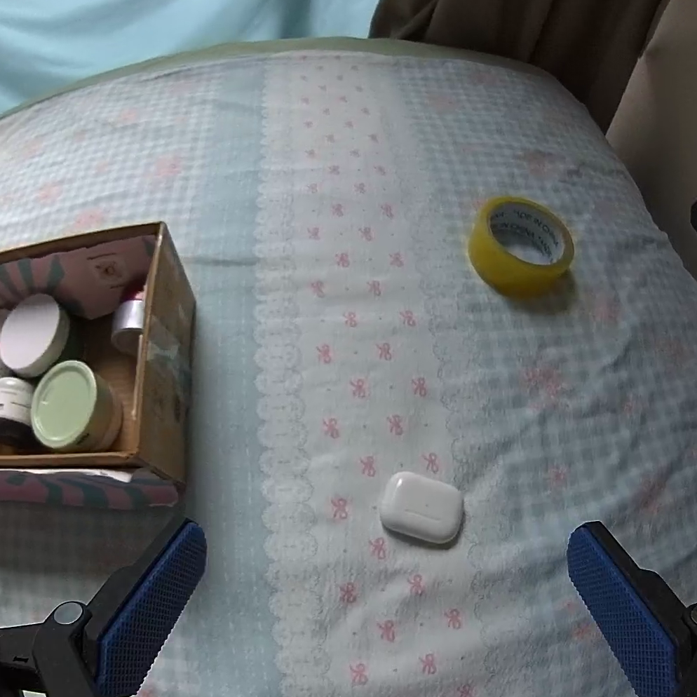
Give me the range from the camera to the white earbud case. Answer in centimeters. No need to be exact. ~29 centimeters.
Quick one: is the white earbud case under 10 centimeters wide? Yes.
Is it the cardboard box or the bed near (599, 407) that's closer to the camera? The cardboard box.
